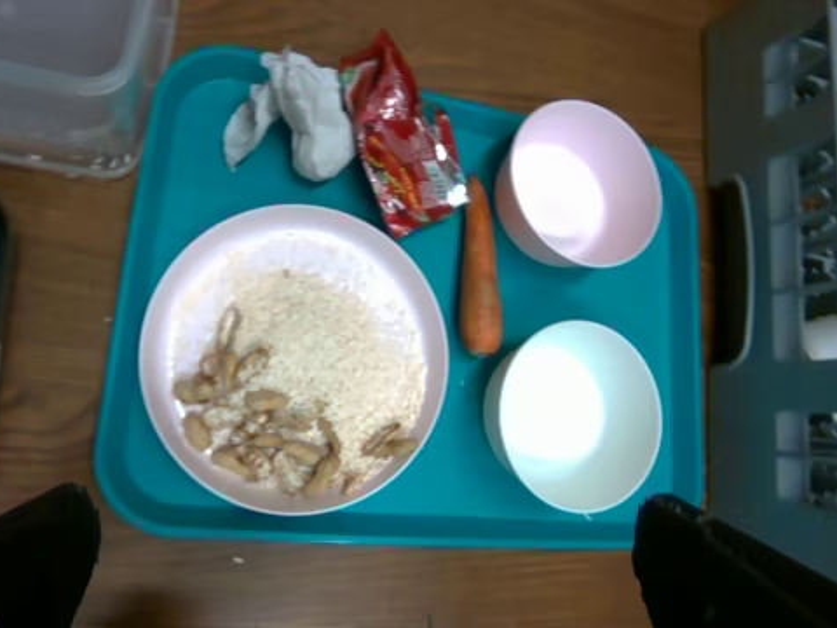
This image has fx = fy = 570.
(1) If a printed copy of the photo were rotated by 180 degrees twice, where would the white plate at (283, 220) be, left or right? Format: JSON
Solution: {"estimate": "left"}
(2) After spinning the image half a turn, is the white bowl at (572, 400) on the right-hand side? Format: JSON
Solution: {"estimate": "no"}
